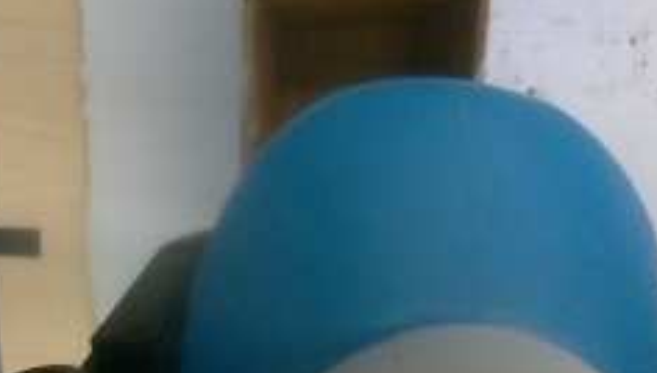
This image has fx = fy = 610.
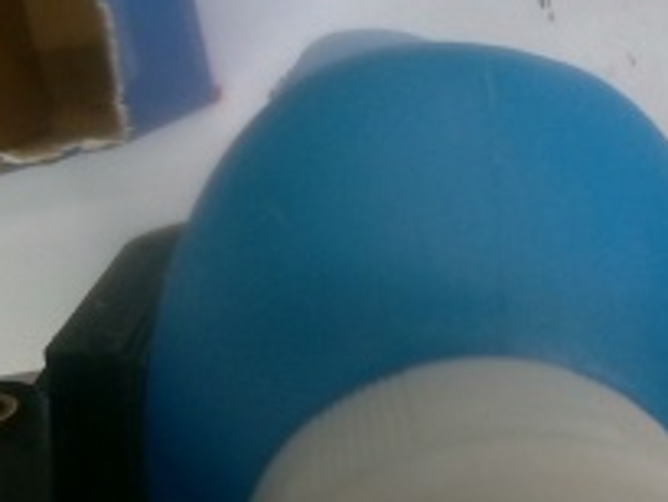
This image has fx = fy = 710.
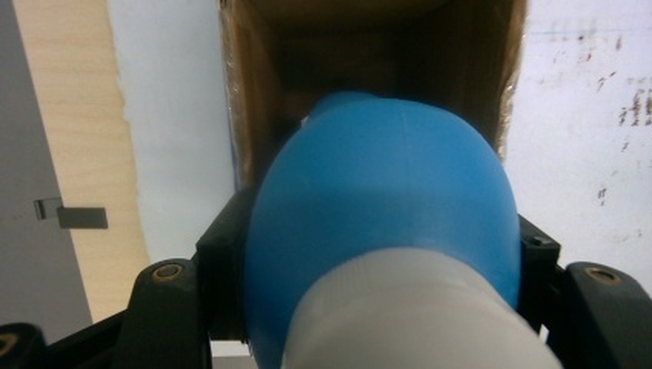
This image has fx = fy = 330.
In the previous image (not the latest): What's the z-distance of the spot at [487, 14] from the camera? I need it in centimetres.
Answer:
roughly 38.4cm
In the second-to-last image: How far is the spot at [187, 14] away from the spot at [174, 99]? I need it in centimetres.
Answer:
roughly 7.4cm
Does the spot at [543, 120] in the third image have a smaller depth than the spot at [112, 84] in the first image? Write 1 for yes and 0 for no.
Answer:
1
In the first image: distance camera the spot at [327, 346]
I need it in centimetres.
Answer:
roughly 6.5cm
